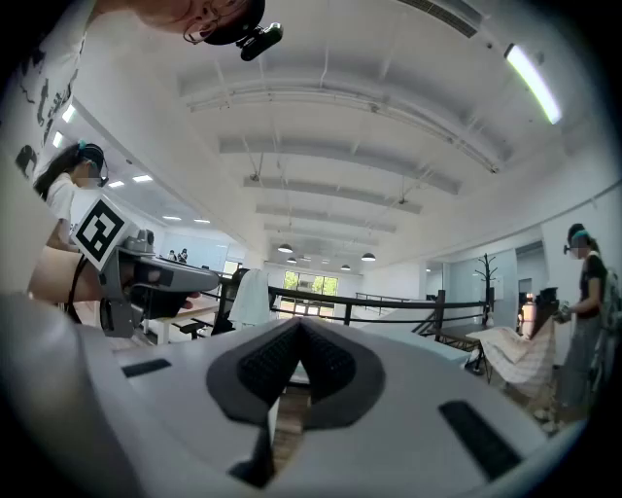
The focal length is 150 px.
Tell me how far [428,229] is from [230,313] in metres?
5.50

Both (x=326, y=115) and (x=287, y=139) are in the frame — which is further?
(x=287, y=139)

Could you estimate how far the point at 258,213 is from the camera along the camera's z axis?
18.910 feet

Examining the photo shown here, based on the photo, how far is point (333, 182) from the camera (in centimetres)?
385.6

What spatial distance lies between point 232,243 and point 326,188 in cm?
437.2

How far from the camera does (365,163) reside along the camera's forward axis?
271.4 centimetres

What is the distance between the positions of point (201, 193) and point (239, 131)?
165.7 centimetres

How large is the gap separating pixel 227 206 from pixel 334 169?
322.2 centimetres

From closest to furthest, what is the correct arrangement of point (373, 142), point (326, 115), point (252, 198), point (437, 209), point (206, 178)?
point (326, 115), point (373, 142), point (206, 178), point (437, 209), point (252, 198)

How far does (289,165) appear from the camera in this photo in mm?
3443

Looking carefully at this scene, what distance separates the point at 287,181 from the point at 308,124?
1.98 meters

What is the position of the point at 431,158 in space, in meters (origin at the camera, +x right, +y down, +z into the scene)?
(2.612, -1.867, 2.209)

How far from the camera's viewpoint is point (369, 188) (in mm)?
3795

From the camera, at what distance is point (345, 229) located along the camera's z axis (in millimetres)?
6148

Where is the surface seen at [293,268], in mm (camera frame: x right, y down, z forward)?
(-642, 1022, 7045)

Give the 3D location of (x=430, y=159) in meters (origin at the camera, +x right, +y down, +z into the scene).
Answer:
(2.588, -1.859, 2.248)

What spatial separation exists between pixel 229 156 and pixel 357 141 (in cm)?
289.8

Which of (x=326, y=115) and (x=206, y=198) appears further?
(x=206, y=198)

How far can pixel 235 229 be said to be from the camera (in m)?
4.72

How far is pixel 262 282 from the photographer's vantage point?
4.417ft

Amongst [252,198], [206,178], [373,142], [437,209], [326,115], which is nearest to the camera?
[326,115]

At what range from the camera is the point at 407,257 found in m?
4.76

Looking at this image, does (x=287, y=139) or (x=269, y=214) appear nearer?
(x=287, y=139)
